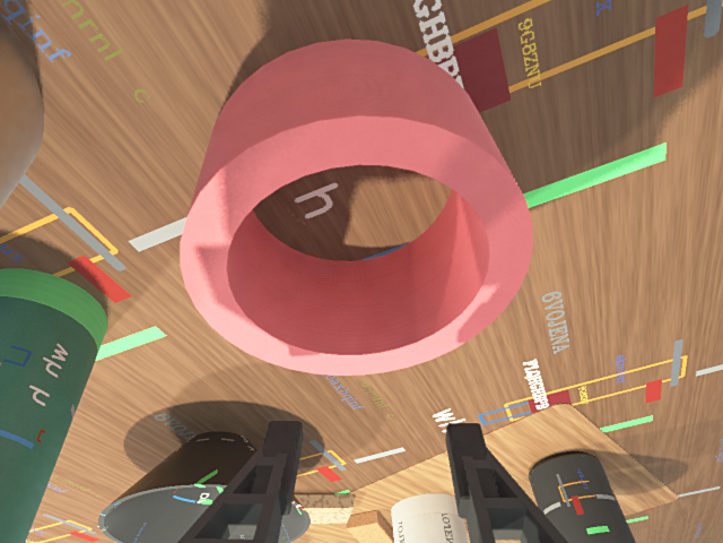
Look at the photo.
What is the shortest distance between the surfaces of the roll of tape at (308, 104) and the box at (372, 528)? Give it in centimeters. 27
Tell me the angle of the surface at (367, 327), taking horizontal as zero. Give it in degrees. 90
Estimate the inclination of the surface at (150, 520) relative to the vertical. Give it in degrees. 38
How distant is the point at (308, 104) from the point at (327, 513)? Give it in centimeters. 34
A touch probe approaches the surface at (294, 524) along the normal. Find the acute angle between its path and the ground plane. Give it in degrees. 38
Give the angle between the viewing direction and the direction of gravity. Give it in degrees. 44
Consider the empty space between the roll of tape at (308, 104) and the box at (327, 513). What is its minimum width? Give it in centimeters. 23
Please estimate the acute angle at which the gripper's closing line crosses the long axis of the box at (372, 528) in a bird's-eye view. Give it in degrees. 75
